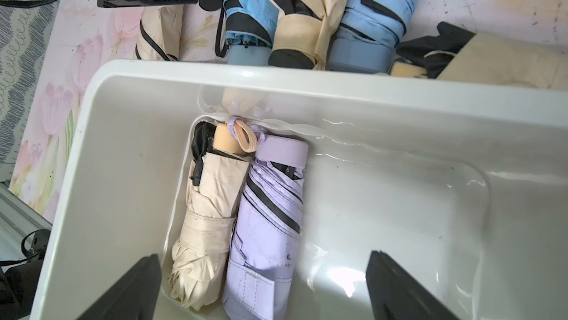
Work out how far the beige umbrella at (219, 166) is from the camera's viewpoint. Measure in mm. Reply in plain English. Estimated at 225 millimetres.
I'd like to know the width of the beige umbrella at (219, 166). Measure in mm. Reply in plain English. 48 millimetres
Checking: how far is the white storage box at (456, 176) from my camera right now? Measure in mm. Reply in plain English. 197 millimetres.
